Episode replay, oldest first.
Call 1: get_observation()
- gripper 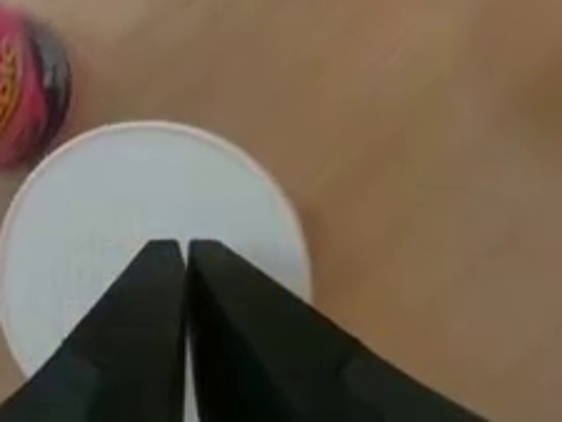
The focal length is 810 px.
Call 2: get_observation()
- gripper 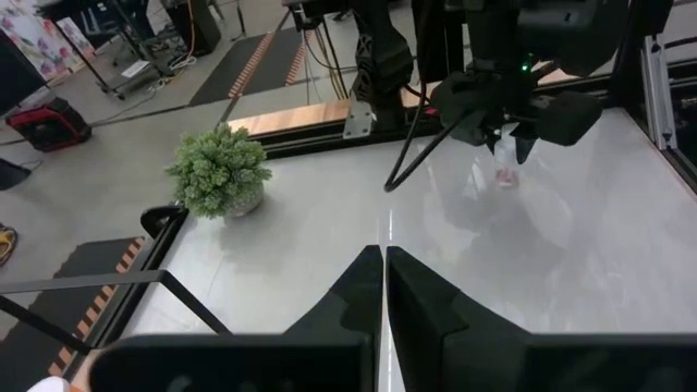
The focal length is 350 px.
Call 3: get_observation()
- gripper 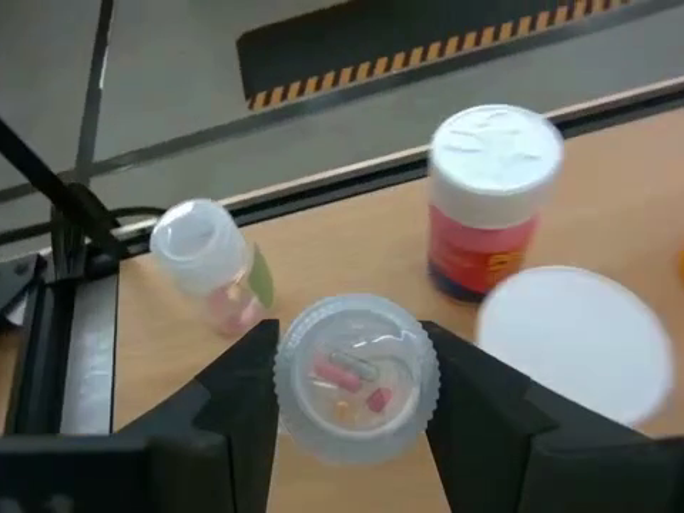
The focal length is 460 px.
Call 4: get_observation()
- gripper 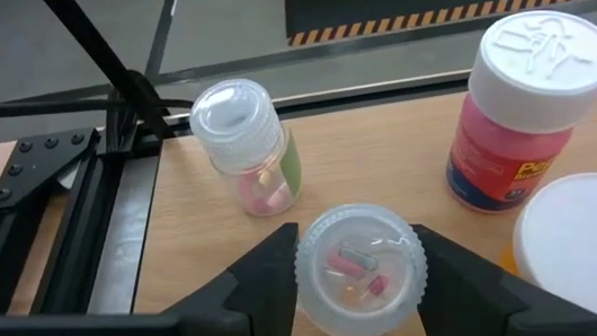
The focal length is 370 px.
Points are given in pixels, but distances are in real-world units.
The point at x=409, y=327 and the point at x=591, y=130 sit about 14.9cm from each other.
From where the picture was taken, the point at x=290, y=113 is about 26.5cm away.
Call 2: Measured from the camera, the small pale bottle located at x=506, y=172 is 51.9cm away.
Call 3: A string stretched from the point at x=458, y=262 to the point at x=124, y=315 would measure 17.3cm.
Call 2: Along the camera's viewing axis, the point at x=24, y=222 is 252.2cm out.
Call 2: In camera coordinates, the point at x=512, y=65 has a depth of 33.3cm.
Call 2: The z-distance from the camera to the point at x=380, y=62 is 52.7cm.
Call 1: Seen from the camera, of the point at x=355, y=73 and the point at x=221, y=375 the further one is the point at x=355, y=73.
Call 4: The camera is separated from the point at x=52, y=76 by 175.8cm.
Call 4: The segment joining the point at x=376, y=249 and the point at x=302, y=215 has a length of 10.7cm.
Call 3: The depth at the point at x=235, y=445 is 6.1cm.
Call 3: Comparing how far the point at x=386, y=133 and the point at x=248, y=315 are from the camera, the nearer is the point at x=248, y=315.
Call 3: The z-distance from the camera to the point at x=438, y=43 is 154.5cm.
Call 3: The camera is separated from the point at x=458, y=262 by 18.0cm.
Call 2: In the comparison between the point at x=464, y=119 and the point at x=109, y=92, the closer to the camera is the point at x=464, y=119.
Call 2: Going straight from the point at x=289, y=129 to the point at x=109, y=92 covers 416.3cm.
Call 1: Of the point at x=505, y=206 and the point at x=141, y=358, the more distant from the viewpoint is the point at x=505, y=206.
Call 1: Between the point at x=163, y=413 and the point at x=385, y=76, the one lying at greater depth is the point at x=385, y=76.
